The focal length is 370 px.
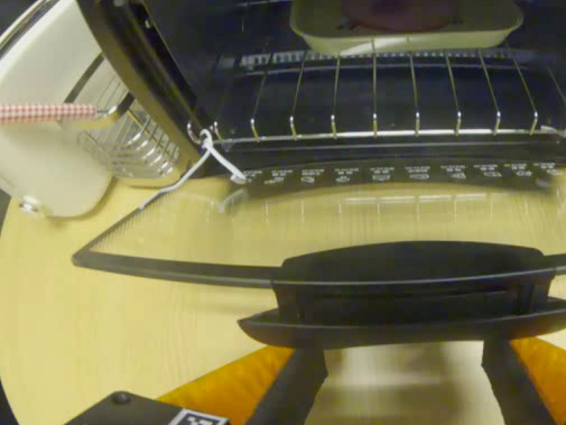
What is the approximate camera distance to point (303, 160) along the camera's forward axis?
0.26 meters

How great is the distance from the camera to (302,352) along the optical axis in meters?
0.13

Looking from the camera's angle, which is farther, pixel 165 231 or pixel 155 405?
pixel 165 231

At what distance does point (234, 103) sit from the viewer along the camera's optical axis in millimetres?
262

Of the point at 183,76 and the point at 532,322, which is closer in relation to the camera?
the point at 532,322

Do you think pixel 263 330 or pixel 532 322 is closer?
pixel 532 322

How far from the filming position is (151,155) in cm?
28.0

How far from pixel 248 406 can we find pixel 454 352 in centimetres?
14.2

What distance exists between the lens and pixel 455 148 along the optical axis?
0.744ft

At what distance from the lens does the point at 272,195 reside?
0.27 metres

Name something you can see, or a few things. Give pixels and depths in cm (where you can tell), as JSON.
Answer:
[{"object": "food", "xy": [400, 6]}, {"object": "electric oven", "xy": [406, 56]}, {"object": "door", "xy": [395, 230], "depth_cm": 22.8}, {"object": "wire rack", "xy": [383, 96]}]

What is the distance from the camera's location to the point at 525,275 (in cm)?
9.1

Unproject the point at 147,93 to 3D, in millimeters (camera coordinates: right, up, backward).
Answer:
(-85, 74, -193)

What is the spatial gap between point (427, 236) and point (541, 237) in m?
0.08

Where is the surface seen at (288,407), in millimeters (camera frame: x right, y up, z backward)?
(-4, -75, -106)

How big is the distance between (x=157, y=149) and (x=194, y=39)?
10.7 centimetres

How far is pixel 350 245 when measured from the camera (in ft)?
0.76

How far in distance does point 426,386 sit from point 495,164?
0.18 meters
